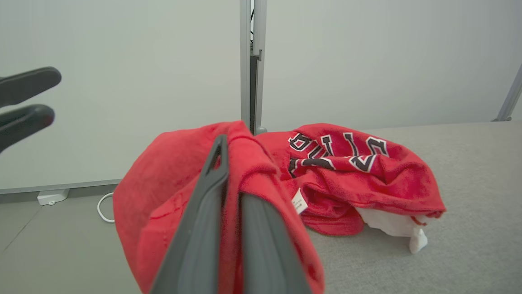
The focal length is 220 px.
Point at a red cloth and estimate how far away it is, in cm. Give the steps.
Position in the image: (350, 168)
Opposite edges: (341, 127), (362, 229)
Size in the image = sqrt((362 - 341)^2 + (229 - 127)^2) = 104 px
Actual size: about 12.1 cm
Depth = focal length * actual size / size in the image = 220 * 12.1 / 104 = 25.6 cm
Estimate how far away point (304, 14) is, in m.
0.63
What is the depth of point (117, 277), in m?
0.57
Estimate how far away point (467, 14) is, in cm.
67.6
